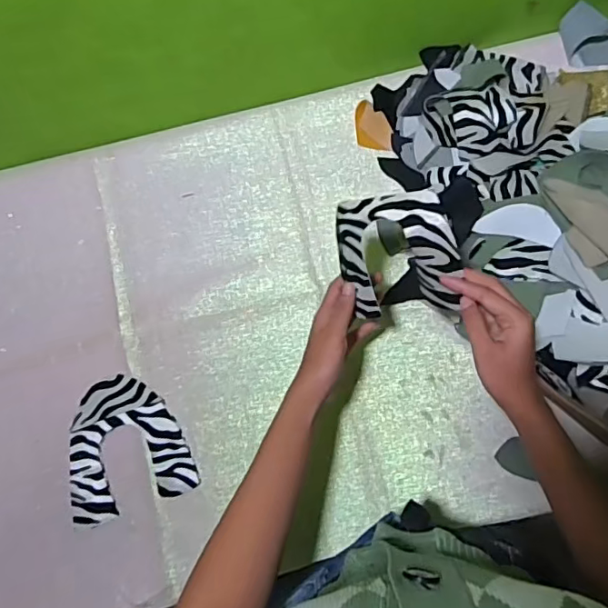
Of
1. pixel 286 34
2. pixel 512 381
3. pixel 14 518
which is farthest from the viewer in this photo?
pixel 14 518

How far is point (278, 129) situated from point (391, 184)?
181mm

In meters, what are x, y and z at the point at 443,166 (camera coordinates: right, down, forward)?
(0.186, -0.182, 0.699)

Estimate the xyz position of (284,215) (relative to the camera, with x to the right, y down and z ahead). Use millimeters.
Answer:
(-24, -120, 744)

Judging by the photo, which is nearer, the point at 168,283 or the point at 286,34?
the point at 286,34

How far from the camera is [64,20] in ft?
1.89

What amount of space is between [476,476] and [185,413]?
1.204ft

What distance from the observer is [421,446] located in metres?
0.66

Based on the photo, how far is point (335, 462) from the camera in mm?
677

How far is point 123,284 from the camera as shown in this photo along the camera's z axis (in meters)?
0.76

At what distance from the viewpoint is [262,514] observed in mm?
470

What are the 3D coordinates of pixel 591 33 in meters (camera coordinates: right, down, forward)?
(0.380, -0.359, 0.672)

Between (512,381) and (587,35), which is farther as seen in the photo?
(587,35)

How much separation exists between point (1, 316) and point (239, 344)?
334mm

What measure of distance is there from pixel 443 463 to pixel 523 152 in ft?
1.33

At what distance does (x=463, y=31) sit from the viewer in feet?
2.31

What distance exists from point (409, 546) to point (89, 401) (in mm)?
469

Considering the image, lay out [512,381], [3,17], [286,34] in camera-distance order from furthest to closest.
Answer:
[286,34] > [3,17] > [512,381]

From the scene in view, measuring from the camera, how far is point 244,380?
2.334 ft

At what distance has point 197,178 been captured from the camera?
768 millimetres

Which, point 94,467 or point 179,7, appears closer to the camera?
point 179,7

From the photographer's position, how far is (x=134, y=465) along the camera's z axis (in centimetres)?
70.8

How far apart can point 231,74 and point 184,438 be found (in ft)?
1.53
